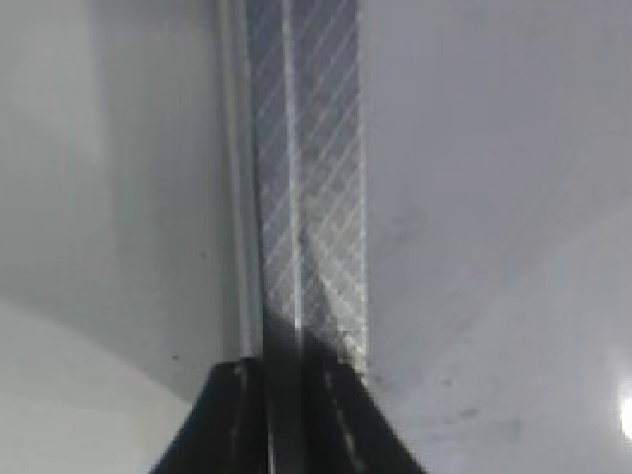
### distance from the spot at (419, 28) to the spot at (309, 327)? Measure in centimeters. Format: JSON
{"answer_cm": 4.0}

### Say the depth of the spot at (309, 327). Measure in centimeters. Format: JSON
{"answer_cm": 11.0}

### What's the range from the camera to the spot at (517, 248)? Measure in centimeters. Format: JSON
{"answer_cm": 11.8}

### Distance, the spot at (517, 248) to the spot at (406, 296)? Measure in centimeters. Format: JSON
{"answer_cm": 1.7}

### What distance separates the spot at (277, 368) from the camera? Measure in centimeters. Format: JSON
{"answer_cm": 10.9}

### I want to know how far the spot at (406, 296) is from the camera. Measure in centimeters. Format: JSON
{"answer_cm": 11.6}

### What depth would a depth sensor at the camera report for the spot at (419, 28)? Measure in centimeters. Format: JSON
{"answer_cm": 10.3}

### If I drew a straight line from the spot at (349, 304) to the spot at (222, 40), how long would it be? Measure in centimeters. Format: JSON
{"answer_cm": 3.8}

